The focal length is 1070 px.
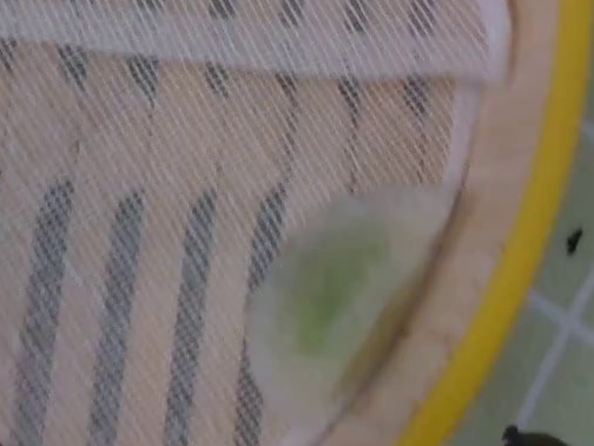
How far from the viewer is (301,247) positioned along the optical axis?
215 millimetres

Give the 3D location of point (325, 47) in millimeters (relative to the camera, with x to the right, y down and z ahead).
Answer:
(6, -35, 217)

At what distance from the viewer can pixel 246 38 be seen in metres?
0.215

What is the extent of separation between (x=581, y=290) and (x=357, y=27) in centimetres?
8.5

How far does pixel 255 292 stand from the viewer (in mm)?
214

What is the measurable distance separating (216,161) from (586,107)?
0.312 ft

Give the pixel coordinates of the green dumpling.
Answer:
(337,302)

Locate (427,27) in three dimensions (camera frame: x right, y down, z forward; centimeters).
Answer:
(2.6, -3.9, 21.7)

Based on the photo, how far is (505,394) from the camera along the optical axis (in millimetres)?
249

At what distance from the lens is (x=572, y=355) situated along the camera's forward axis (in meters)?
0.253

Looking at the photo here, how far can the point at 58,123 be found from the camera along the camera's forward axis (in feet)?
0.688

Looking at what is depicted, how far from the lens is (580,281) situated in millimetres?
254

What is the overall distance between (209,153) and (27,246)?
0.133 ft

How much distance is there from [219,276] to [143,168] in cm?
2.7

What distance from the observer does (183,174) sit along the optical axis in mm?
214
